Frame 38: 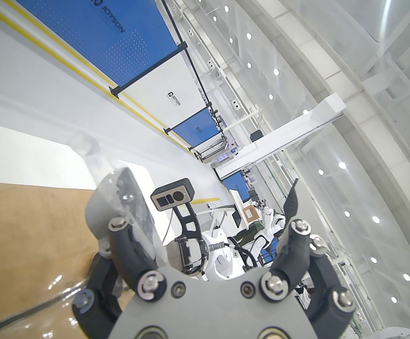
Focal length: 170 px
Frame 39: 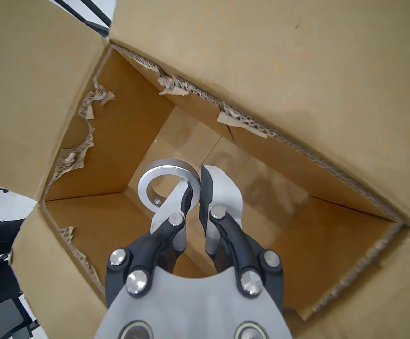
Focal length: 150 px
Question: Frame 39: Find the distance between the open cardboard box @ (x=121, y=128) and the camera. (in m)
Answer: 0.24 metres.

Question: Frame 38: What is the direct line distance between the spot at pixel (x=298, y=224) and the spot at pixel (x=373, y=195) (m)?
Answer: Roughly 6.65 metres.

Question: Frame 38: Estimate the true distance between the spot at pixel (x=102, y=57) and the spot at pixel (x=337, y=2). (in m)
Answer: I'd say 5.31 metres.

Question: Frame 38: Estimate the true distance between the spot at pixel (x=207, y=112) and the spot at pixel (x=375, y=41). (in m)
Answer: Roughly 4.08 metres.

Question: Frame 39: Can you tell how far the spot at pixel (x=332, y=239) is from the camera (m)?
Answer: That's 0.13 metres.

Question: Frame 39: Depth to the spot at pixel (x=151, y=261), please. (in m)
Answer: About 0.06 metres.

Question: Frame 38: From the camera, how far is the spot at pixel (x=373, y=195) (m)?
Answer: Estimated at 4.42 metres.

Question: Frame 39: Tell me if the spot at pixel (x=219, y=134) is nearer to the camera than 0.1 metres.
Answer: no

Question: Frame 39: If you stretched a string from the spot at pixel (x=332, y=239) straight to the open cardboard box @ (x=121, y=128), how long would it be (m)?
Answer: Close to 0.29 metres.

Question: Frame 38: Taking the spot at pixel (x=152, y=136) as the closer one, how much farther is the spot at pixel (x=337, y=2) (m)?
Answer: Close to 0.54 metres.

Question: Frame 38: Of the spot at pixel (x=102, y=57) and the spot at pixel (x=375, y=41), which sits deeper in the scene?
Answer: Looks like the spot at pixel (x=375, y=41).

